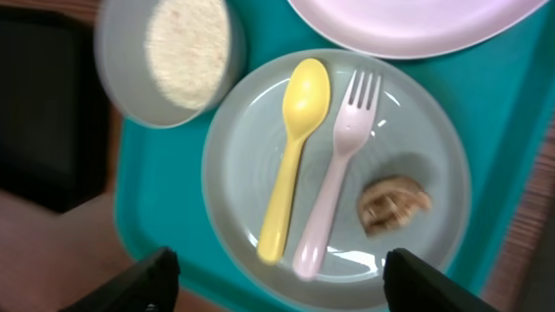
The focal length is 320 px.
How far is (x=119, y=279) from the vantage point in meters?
0.07

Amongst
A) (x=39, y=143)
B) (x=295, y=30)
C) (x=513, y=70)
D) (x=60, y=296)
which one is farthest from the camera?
(x=60, y=296)

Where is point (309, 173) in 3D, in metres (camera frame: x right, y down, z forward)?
(0.024, 0.013, 0.244)

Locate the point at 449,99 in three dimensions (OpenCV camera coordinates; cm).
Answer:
(11.2, -3.7, 20.4)

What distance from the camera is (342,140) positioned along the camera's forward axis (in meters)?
0.23

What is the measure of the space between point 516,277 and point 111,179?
1.165ft

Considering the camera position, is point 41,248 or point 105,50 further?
point 41,248

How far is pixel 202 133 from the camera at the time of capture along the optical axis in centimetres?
28.0

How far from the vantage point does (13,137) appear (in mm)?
380

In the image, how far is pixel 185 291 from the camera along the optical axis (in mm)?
315

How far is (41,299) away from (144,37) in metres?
0.37

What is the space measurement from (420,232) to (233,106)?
6.41 inches

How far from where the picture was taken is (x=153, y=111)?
0.27 m

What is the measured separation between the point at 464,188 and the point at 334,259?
10.6 centimetres

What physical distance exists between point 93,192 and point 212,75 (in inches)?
7.45

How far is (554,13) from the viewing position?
0.17 meters

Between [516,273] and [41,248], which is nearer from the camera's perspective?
[516,273]

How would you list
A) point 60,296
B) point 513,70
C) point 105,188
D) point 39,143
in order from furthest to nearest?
point 60,296 → point 39,143 → point 105,188 → point 513,70

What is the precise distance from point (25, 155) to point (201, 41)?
28.6 cm

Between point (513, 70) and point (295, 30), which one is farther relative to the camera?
point (295, 30)

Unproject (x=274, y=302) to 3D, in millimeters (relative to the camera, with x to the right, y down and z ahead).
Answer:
(-3, 126, 276)

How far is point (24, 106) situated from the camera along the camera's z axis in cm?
36.5

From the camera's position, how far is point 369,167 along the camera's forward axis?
22.6 cm
